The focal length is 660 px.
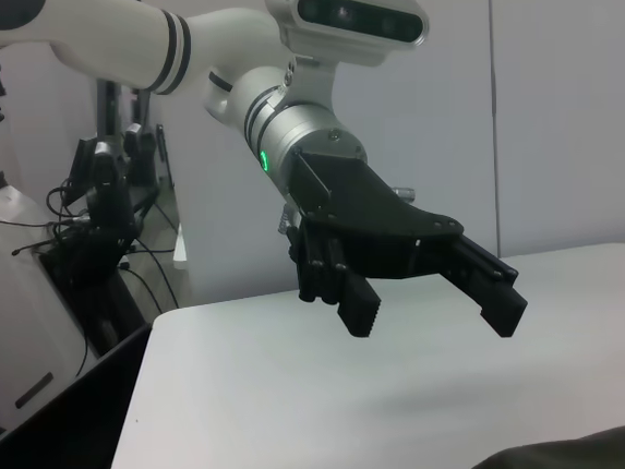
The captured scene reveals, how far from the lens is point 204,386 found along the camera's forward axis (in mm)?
587

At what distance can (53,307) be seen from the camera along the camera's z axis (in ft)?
5.424

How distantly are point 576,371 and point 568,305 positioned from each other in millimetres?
139

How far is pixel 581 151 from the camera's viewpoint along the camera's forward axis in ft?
2.647

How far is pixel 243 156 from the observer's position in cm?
77.6

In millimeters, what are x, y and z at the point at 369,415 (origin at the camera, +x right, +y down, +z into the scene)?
(44, 139, 506)

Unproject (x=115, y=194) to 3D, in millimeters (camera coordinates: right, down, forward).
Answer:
(-434, -88, 1465)

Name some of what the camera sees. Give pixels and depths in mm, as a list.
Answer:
- table [291,392]: 556 mm

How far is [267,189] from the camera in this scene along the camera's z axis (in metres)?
0.789

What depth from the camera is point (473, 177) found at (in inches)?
31.45

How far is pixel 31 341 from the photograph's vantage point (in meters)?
1.629

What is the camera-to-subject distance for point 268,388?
1.863 ft

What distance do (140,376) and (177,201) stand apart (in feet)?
0.797

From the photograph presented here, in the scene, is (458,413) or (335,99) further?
(335,99)

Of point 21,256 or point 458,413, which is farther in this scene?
point 21,256

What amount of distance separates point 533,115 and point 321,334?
0.371 meters

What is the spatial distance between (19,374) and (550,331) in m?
1.417

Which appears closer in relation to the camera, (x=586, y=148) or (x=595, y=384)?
(x=595, y=384)
